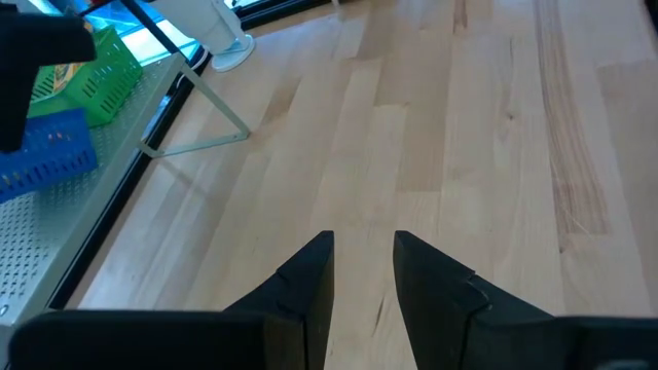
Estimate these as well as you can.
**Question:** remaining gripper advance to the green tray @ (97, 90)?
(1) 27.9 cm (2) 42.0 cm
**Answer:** 1

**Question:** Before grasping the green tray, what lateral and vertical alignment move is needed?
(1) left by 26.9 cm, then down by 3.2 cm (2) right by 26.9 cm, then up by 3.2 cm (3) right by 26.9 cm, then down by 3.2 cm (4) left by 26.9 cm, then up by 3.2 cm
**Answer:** 4

